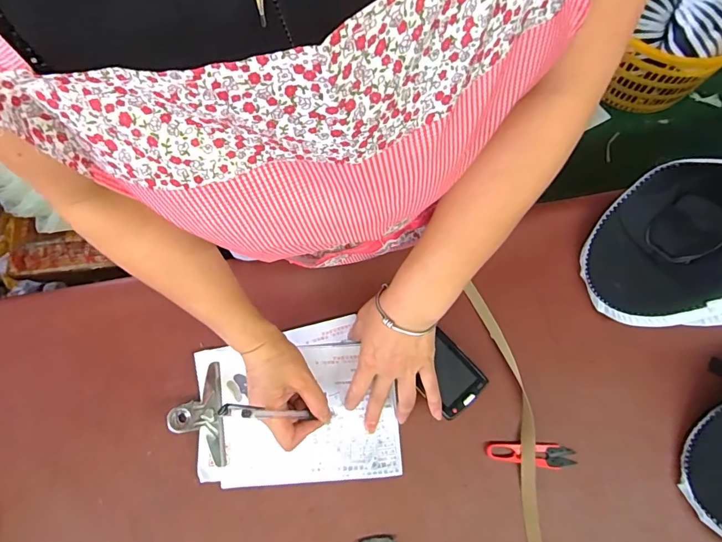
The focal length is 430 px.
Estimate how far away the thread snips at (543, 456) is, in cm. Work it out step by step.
Edge pixels: (484, 448), (575, 453)
Physical size ≈ 10.5 cm
Size in pixels = √((575 − 484)² + (453 − 448)²) = 91 px
Distance = focal length × physical size ÷ size in pixels = 430 × 10.5 ÷ 91 = 49.6 cm
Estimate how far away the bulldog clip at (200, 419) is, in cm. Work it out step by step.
Edge pixels: (212, 362), (219, 467)
Physical size ≈ 12.4 cm
Size in pixels = √((219 − 212)² + (467 − 362)²) = 105 px
Distance = focal length × physical size ÷ size in pixels = 430 × 12.4 ÷ 105 = 50.8 cm
